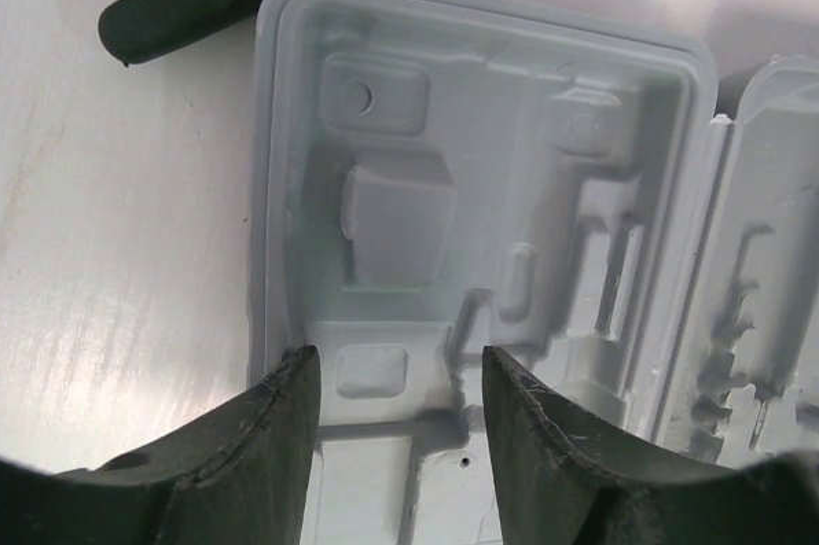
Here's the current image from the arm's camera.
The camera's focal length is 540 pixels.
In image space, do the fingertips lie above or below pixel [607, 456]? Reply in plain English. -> The fingertips appear above pixel [607, 456] in the picture.
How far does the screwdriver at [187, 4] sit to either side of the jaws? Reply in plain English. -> I need to move sideways to line up with the screwdriver at [187, 4], and the move is 4.4 cm to the left.
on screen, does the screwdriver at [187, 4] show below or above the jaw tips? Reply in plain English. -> The screwdriver at [187, 4] appears above the jaw tips in the image.
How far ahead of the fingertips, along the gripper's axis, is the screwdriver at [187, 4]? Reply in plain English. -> The forward offset of the screwdriver at [187, 4] from the gripper's fingertips along the gripper's axis is 3.8 cm.
